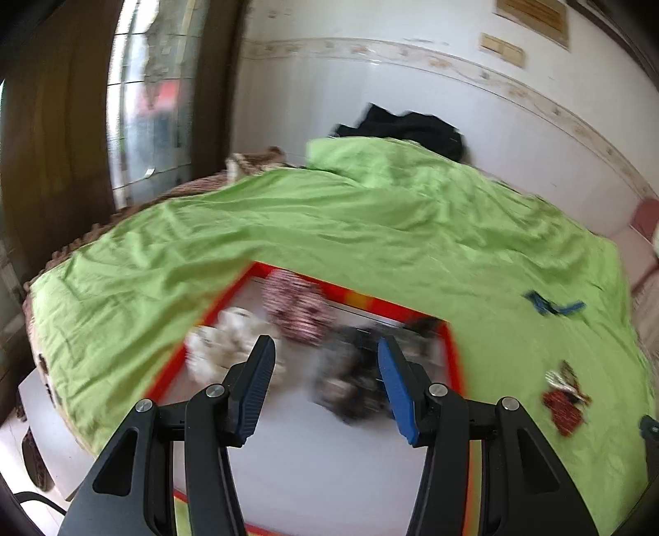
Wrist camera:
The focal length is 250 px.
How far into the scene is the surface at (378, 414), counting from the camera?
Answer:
20.1 cm
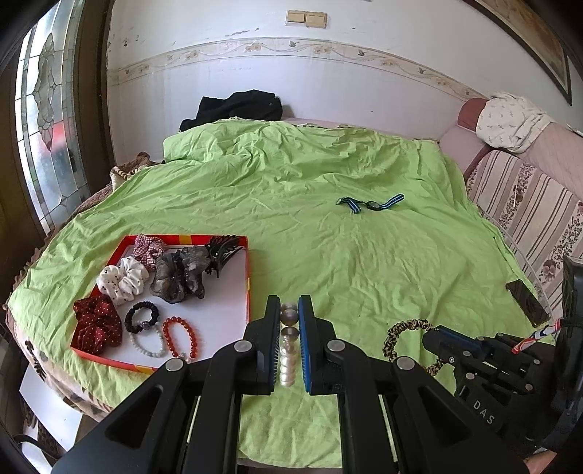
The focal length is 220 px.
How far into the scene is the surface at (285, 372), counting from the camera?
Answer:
12.2 cm
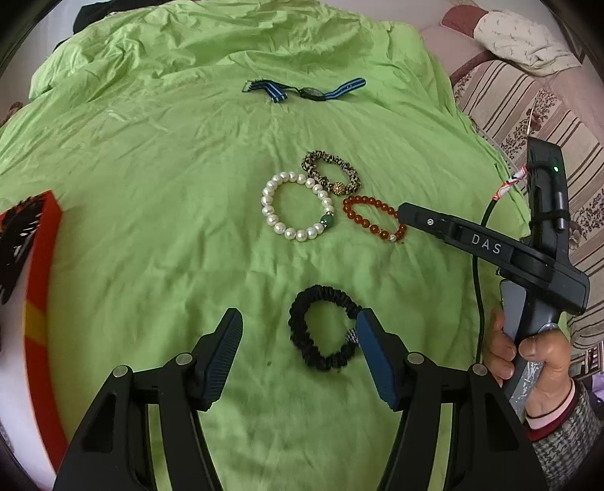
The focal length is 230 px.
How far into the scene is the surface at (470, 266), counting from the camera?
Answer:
20.6 cm
